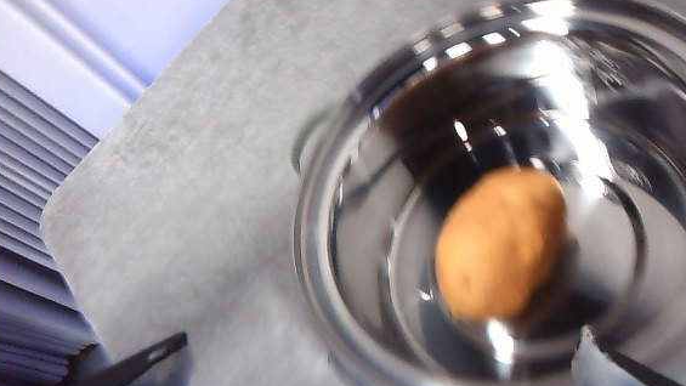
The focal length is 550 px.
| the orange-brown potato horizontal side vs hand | right |
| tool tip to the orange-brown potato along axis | 15.4 centimeters |
